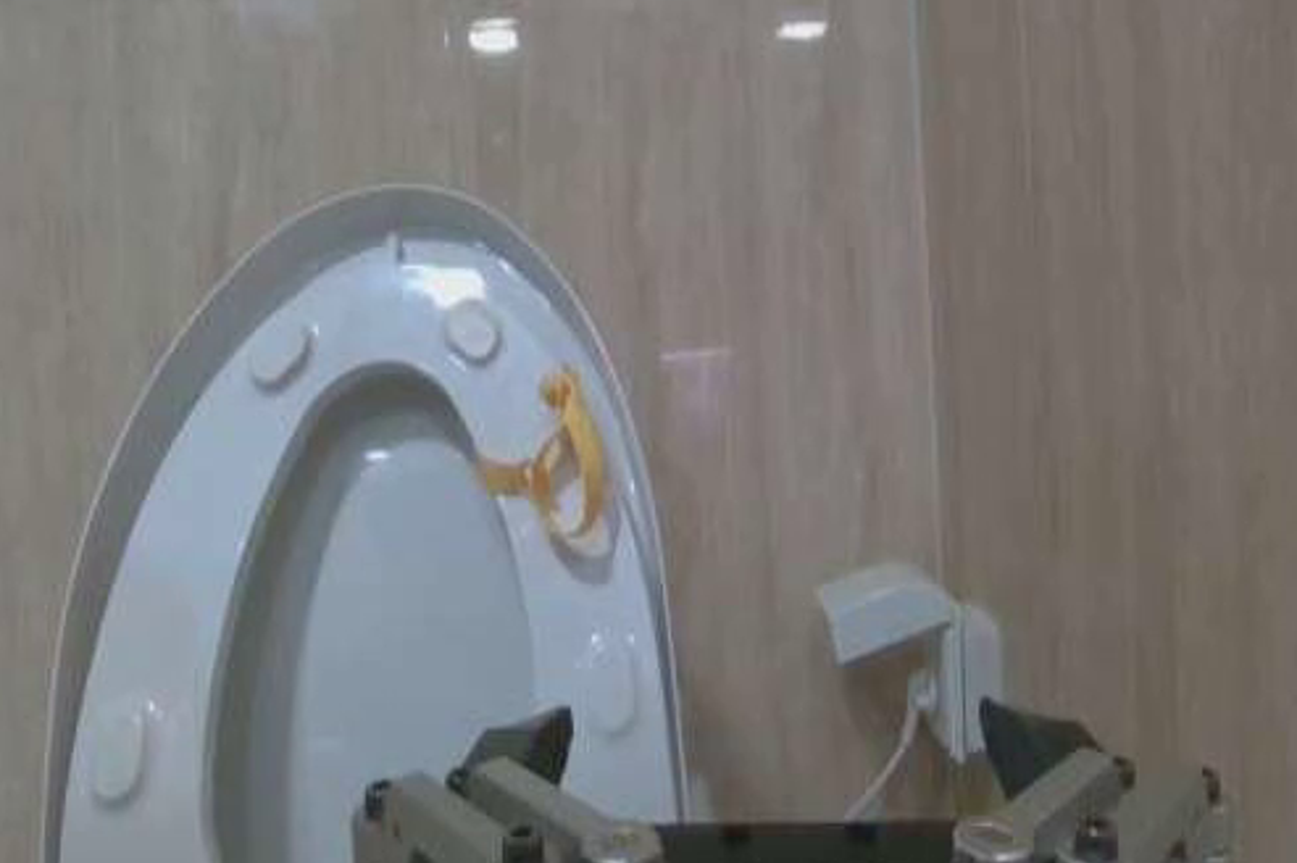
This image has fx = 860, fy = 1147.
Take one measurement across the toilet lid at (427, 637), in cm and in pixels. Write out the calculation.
True size ≈ 36.3 cm
Edge pixels: (63, 634), (666, 640)
Size in the image = √((666 − 63)² + (640 − 634)²) = 603 px
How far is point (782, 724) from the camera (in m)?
0.885
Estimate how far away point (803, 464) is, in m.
0.881
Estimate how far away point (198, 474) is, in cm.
54.7
